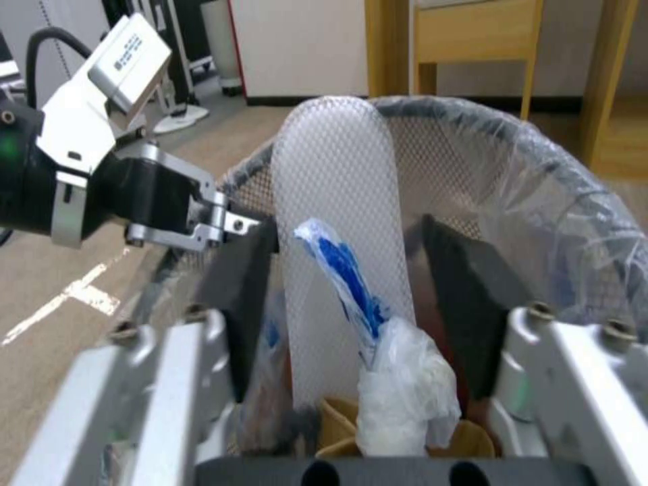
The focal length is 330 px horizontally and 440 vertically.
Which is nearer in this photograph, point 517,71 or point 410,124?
point 410,124

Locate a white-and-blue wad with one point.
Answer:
(397, 385)

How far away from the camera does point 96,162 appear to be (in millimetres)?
179

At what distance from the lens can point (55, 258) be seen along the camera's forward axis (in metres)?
1.129

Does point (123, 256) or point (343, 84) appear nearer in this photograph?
point (123, 256)

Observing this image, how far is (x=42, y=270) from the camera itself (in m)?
1.082

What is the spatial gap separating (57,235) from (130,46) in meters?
0.092

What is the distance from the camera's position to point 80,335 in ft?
2.698

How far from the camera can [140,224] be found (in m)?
0.182

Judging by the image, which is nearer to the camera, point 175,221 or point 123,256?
point 175,221

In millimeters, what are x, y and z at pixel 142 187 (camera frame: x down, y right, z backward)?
(-24, -100, -180)

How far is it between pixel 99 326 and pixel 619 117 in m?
1.538

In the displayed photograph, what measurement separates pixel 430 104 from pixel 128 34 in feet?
0.600

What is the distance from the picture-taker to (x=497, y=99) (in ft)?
4.839

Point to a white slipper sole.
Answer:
(337, 202)

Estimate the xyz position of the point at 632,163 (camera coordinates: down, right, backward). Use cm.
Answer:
(-17.4, 86.1, -91.6)

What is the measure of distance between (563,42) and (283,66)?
1401 millimetres

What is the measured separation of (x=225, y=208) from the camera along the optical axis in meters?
0.214

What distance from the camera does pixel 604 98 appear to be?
36.01 inches
